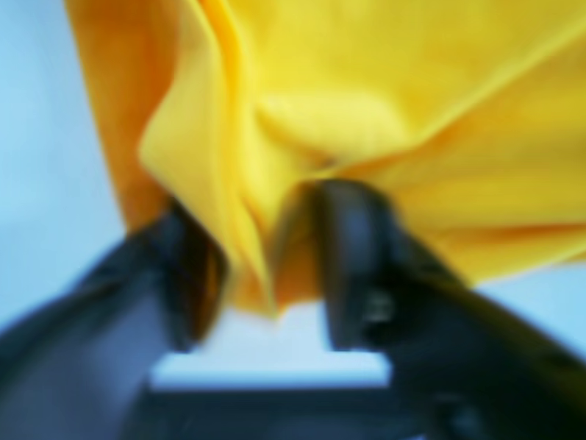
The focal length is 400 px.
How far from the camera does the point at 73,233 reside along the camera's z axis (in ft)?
0.427

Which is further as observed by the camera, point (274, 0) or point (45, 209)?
point (45, 209)

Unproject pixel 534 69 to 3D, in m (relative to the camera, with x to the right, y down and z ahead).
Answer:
(0.057, -0.036, 0.098)

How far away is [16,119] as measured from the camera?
4.78 inches

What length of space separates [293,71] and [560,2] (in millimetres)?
62

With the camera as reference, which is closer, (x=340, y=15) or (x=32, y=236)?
(x=340, y=15)

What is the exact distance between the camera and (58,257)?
0.437 feet

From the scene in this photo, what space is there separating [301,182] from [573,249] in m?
0.074

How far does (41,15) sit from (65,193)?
0.052 m

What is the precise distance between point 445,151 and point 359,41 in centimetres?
3.5

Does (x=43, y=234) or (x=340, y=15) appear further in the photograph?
(x=43, y=234)

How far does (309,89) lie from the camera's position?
0.326 feet

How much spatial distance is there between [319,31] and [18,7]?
0.087 meters

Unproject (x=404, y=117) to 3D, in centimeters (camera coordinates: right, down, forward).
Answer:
(2.7, -2.5, 10.1)

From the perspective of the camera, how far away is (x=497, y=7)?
0.095m

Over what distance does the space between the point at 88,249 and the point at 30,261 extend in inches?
0.97

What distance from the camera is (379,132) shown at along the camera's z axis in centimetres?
10.1

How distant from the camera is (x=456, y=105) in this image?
10.0 cm

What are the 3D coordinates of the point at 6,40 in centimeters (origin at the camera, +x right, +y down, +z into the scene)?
(-8.4, -5.3, 11.5)

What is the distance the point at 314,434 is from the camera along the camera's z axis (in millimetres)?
500

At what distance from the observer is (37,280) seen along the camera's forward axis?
0.137 meters
